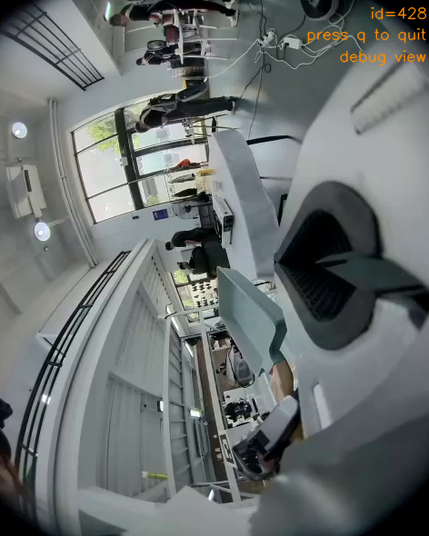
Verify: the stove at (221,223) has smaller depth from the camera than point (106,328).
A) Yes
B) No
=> A
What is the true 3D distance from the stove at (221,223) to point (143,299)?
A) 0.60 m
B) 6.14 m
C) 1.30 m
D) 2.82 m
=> D
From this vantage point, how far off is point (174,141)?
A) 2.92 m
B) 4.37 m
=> A
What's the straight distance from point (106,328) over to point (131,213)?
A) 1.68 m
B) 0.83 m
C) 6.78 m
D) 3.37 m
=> D
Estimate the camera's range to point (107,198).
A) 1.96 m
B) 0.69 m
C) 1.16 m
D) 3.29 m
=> D
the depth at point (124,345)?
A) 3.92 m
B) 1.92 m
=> B
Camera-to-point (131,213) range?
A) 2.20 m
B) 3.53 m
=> B
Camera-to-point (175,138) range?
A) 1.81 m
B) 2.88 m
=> B
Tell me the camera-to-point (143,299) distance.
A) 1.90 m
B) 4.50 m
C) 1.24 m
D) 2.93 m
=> D
